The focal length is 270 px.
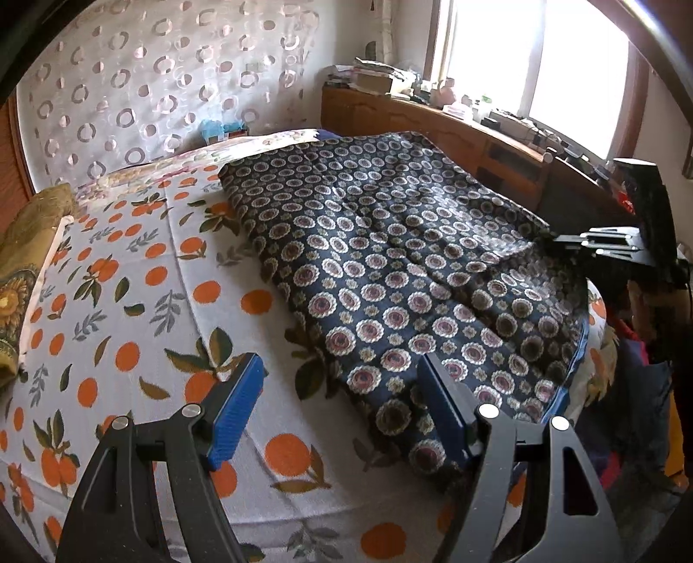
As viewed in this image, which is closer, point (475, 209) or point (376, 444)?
point (376, 444)

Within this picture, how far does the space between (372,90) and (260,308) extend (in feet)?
6.226

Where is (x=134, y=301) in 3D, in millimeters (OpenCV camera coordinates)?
(-147, 7, 152)

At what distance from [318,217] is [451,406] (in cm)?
15.9

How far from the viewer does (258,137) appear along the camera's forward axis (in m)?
1.187

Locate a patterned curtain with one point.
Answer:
[152, 87]

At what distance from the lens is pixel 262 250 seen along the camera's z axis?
17.9 cm

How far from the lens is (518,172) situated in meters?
0.967

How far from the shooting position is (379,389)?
4.61 inches

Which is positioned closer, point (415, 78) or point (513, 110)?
point (513, 110)

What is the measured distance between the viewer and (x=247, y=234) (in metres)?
0.210

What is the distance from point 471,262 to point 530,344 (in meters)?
0.077

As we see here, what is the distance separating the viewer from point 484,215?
0.245 m

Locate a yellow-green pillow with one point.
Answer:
[22, 260]

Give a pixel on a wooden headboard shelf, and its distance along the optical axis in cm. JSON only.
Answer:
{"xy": [498, 143], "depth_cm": 97.9}

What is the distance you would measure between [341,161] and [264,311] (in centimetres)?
18.9

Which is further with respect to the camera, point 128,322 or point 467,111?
point 467,111

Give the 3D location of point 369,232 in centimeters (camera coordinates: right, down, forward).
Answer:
(2.3, -4.5, 20.2)

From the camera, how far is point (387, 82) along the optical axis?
1.304m

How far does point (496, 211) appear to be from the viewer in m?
0.251
